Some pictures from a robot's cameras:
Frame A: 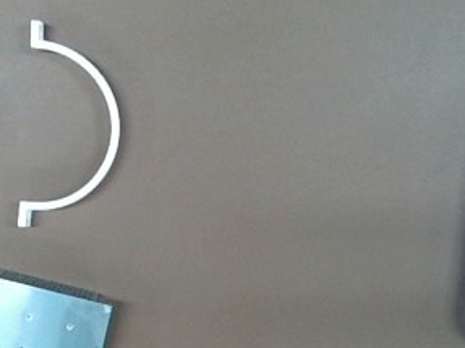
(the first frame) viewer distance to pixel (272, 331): 653 millimetres.
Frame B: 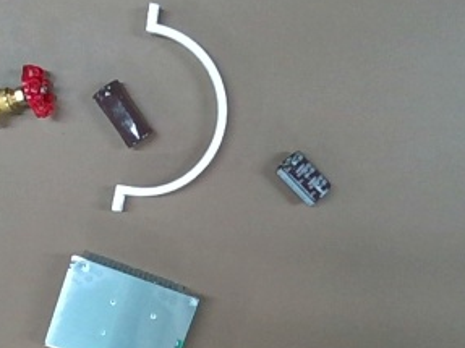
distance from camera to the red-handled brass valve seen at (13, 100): 586 millimetres.
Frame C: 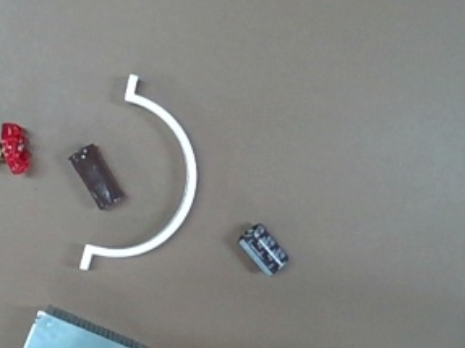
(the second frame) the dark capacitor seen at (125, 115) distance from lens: 598 millimetres.
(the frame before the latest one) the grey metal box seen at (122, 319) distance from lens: 595 millimetres.
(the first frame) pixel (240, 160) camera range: 638 millimetres.
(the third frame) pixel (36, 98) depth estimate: 620 millimetres.
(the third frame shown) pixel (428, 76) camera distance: 687 millimetres.
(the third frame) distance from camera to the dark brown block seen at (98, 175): 609 millimetres.
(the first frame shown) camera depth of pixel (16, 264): 615 millimetres.
